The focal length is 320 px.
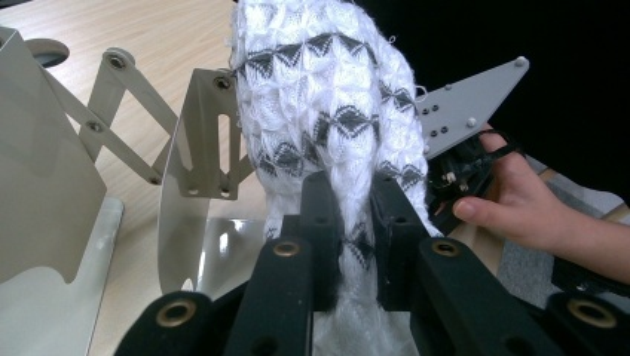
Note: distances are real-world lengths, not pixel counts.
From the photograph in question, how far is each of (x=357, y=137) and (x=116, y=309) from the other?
0.23 m

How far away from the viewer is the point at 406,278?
78 millimetres

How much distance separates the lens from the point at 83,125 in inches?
7.68

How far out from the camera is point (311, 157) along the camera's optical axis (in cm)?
10.3

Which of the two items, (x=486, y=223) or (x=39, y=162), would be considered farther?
(x=486, y=223)

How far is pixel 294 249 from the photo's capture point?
2.70 inches

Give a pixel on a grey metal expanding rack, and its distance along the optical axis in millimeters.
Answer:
[196,141], 181 millimeters

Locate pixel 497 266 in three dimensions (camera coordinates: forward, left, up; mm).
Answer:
(325, -184, -89)

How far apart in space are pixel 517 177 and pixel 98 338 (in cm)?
32.8

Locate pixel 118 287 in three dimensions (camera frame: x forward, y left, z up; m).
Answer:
(0.235, 0.145, -0.080)

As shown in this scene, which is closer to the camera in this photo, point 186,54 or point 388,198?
point 388,198

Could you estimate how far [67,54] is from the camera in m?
0.35

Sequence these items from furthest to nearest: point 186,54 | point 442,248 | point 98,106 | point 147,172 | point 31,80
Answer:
point 186,54
point 147,172
point 98,106
point 31,80
point 442,248

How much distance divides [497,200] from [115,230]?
0.31 metres

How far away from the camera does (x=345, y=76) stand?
97 millimetres

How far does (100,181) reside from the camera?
236 mm

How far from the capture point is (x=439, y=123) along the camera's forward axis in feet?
0.73

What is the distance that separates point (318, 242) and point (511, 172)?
238 millimetres
